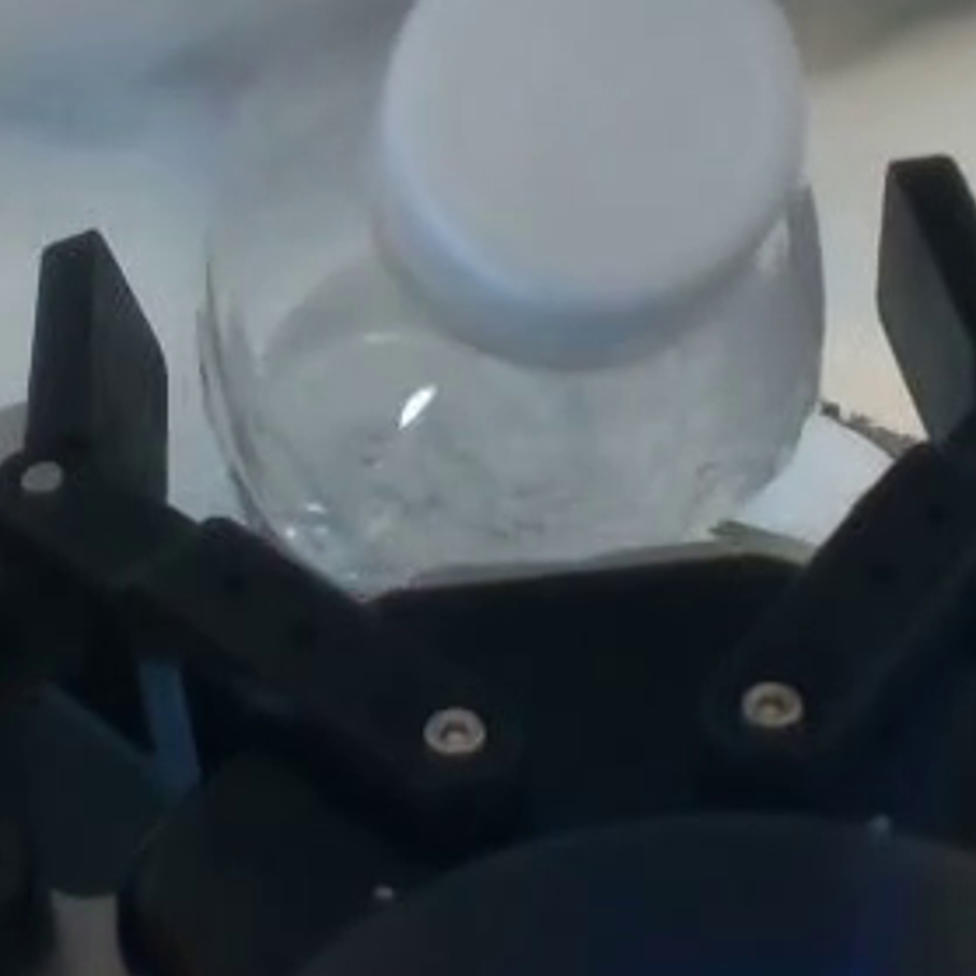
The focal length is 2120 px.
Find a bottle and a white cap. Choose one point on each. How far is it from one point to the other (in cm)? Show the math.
Bottle: pixel (442, 222), depth ≈ 16.2 cm
White cap: pixel (589, 134), depth ≈ 15.7 cm
Gap in the image plane ≈ 1.2 cm
Depth gap = 16.2 - 15.7 = 0.5 cm
Distance = √(gap in the image plane² + depth gap²) = √(1.2² + 0.5²) = 1.3 cm
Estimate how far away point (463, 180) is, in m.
0.16
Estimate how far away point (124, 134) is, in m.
0.26
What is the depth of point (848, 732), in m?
0.13
